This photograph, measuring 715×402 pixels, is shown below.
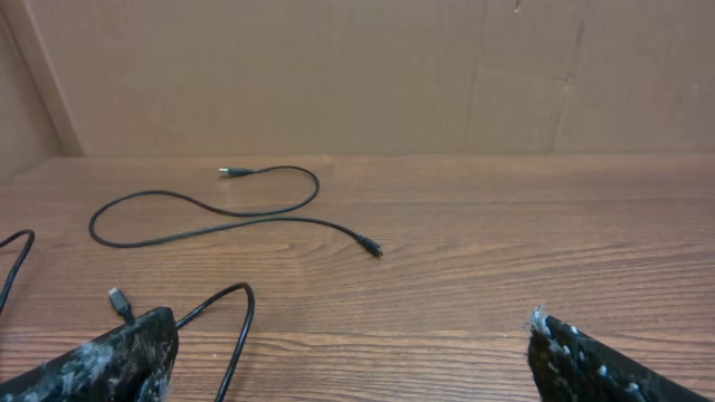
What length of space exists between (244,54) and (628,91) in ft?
1.95

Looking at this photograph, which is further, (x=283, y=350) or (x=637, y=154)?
(x=637, y=154)

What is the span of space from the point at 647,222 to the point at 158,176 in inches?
26.60

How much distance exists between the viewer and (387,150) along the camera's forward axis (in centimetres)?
61.5

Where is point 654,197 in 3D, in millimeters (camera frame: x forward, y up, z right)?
(477, 6, 393)

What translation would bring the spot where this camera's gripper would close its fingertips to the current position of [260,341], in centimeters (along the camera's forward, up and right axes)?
(19.7, -7.9, -7.8)

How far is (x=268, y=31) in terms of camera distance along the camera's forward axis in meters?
0.53

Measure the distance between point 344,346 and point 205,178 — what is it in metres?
0.38

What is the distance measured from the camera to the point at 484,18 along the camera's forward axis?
51.5 cm

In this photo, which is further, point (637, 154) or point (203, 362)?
point (637, 154)

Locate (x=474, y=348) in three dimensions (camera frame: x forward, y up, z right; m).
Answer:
(0.282, -0.115, 0.090)

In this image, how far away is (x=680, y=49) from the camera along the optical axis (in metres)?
0.53

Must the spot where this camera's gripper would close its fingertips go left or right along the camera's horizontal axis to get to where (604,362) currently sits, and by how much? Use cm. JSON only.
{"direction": "right", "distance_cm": 4.8}

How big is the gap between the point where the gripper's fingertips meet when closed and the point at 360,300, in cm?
24.1

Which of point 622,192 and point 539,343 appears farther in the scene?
point 622,192

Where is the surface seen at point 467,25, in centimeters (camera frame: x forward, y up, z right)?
(51.9, 25.4, 15.7)

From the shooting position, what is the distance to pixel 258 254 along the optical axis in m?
0.39

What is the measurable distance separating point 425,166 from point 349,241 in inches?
8.75

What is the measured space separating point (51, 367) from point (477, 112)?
1.961 ft

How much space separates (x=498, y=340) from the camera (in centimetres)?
28.9

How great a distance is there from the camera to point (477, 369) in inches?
10.51

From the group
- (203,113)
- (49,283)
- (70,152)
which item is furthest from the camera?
(70,152)

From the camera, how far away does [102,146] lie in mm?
633

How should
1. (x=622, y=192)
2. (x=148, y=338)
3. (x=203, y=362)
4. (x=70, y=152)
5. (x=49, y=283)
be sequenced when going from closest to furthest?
(x=148, y=338), (x=203, y=362), (x=49, y=283), (x=622, y=192), (x=70, y=152)

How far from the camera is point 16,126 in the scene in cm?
58.4

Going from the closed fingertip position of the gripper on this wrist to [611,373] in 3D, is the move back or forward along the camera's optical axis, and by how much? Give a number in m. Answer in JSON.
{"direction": "back", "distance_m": 0.029}

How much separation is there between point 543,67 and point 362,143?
0.30m
